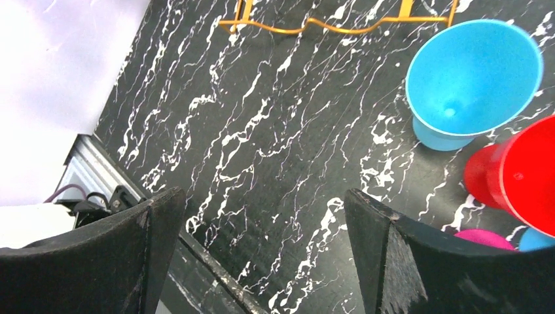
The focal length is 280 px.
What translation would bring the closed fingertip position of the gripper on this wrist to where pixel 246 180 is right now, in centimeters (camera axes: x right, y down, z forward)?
(-4.5, 1.6, 32.5)

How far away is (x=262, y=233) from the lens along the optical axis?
0.454 m

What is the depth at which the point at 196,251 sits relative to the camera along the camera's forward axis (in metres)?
0.515

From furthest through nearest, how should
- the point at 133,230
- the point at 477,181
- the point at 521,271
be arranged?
the point at 477,181 → the point at 133,230 → the point at 521,271

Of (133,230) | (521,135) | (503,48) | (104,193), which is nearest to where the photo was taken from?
(133,230)

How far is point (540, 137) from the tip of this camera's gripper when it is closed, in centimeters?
21.3

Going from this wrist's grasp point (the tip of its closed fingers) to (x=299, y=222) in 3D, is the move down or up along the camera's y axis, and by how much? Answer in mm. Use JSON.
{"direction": "down", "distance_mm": 77}

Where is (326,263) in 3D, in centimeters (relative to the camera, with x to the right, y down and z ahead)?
(6.9, 14.9, 40.5)

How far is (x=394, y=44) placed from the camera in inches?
15.14

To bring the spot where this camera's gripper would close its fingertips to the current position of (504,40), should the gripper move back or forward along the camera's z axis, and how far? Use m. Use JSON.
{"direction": "forward", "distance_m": 0.055}

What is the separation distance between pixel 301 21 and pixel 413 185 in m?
0.299

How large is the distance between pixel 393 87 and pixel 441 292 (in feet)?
1.189

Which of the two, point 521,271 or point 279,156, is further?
point 279,156

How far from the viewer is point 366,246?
0.376ft

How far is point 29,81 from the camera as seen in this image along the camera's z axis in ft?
1.821

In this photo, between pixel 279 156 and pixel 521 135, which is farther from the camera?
pixel 279 156

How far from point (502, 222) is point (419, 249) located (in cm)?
33.2

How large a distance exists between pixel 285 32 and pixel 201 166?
27.3 cm

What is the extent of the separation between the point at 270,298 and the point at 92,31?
0.631 metres

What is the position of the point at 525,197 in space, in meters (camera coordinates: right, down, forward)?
(0.224, 0.034, 0.253)

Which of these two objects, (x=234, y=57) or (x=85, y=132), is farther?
(x=85, y=132)

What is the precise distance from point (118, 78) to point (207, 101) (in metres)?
0.280

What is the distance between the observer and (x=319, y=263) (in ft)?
1.343

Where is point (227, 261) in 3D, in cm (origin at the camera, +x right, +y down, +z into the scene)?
(-8.6, 17.3, 47.9)

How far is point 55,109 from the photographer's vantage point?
619 mm

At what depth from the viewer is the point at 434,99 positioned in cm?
28.8

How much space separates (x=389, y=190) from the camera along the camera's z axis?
37.5cm
